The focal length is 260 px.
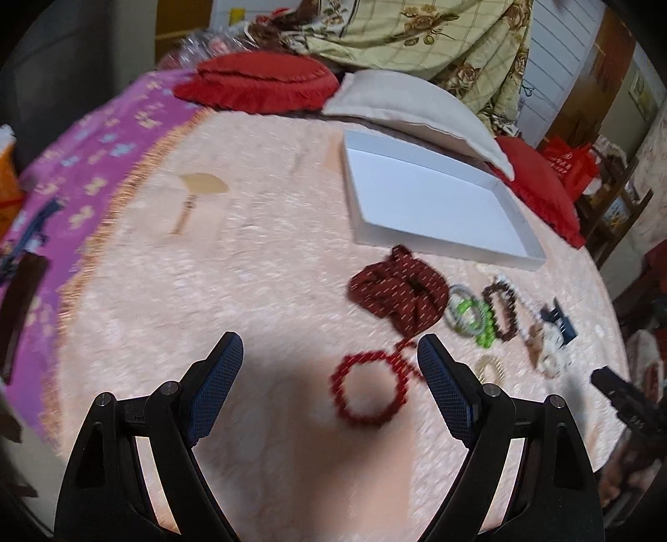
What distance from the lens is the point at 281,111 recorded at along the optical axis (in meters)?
0.41

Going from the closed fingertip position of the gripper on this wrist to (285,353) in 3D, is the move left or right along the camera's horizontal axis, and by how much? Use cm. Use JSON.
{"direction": "left", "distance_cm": 3.3}

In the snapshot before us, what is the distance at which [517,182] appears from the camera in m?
0.49

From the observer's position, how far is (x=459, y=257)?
0.29 metres

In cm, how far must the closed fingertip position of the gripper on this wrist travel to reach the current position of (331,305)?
9.0

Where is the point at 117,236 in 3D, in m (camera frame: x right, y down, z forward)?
(-0.226, -0.039, 0.203)

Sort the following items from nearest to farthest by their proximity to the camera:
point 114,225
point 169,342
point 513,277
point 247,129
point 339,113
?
point 169,342
point 114,225
point 513,277
point 247,129
point 339,113

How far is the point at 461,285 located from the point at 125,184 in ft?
1.43

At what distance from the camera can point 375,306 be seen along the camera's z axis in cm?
21.7

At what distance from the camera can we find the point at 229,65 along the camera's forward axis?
0.36 metres

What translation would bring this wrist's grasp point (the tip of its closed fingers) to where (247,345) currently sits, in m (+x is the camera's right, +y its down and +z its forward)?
(-0.062, 0.020, 0.052)

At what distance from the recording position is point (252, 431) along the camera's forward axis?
0.15m

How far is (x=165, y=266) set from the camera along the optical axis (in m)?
0.20

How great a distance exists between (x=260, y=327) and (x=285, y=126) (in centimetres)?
35.1

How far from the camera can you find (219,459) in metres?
0.13

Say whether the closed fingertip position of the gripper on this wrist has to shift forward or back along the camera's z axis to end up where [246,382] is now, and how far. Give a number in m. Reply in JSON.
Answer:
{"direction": "forward", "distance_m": 0.036}

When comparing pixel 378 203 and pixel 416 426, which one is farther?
pixel 378 203

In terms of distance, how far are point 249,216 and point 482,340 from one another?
0.28 m

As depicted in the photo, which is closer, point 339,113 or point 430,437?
point 430,437

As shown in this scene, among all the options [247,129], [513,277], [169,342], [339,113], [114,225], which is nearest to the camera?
[169,342]

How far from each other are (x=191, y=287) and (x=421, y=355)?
0.606 ft

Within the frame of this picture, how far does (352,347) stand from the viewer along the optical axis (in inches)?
7.98

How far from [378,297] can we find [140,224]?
0.25 meters

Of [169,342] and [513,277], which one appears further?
[513,277]

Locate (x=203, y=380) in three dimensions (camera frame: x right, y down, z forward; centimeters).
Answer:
(-4.3, 3.7, 7.5)

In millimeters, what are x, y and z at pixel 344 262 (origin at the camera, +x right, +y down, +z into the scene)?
(15, -11, 250)

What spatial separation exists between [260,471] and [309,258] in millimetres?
187
